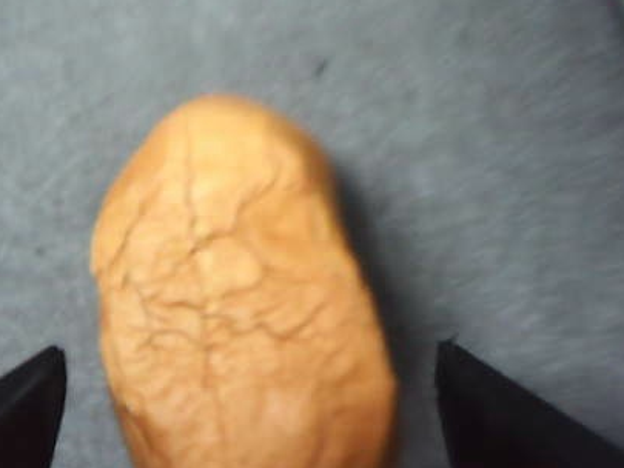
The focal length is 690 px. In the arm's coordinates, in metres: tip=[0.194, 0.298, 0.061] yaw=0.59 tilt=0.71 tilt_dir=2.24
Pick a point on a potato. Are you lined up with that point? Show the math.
Potato: at (238, 344)
Where the gripper would land, going straight down: (255, 367)
Gap right in the picture ≈ -0.002 m
Gap up in the picture ≈ 0.004 m
Picture right, in the arm's axes = (cos(yaw), sin(yaw)) = (cos(0.59), sin(0.59)) = (0.831, 0.556)
Picture up, in the arm's axes = (-sin(yaw), cos(yaw)) = (-0.556, 0.831)
Move = gap right × picture right + gap up × picture up = -0.002 × (0.831, 0.556) + 0.004 × (-0.556, 0.831) = (-0.004, 0.002) m
Target = tip + move = (0.194, 0.298) + (-0.004, 0.002) = (0.190, 0.300) m
Distance to move = √((-0.004)² + 0.002²) = 0.004 m
Lined up (within 0.02 m)? 0.004 < 0.02, so yes
